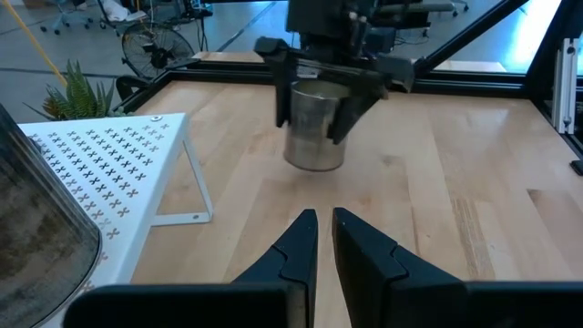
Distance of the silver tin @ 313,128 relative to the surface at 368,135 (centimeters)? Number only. 17.5
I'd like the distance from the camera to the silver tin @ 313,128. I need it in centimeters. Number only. 32.4
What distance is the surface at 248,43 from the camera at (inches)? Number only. 124.9
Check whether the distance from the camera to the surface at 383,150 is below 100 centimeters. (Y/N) Y
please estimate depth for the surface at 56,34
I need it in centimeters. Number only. 417.2
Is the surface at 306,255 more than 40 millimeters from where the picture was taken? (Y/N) Y
